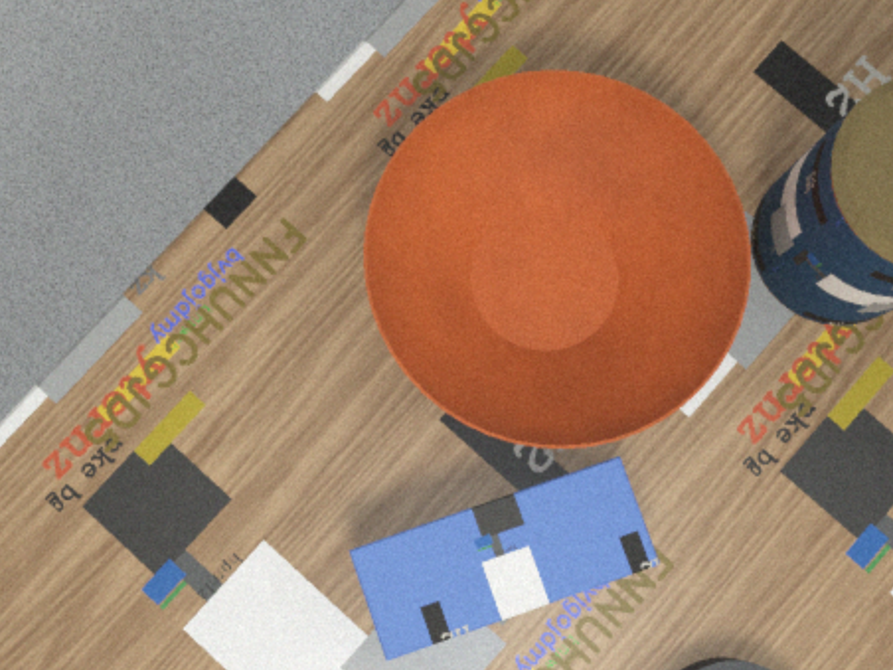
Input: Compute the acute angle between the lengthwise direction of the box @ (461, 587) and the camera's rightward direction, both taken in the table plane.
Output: roughly 20°
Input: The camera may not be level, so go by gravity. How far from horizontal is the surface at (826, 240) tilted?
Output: roughly 90°
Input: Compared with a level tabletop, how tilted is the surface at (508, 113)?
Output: roughly 45°
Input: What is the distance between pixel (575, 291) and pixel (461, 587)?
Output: roughly 141 mm
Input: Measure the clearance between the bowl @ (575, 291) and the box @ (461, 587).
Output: roughly 9 mm
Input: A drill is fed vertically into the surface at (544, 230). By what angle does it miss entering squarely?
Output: roughly 0°
